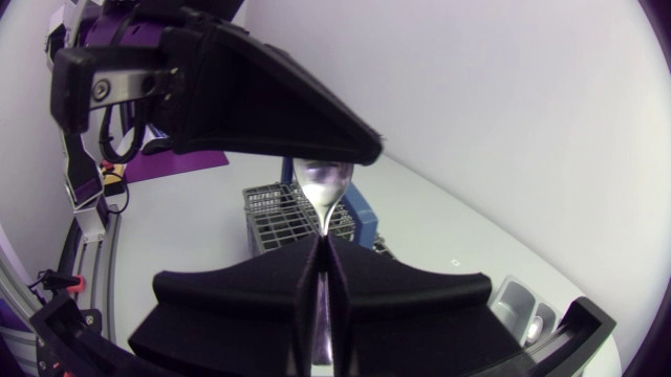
Q: Where along the depth axis is the spot at (492, 257), counting from the camera?
A: 17.2 inches
Q: Where along the depth axis is the spot at (385, 153), counting from the camera?
A: 36.0 inches
Q: Where along the depth axis is the spot at (509, 245), counting from the camera?
A: 18.7 inches
Q: Where along the depth axis is the spot at (288, 225), counting from the camera?
A: 11.7 inches
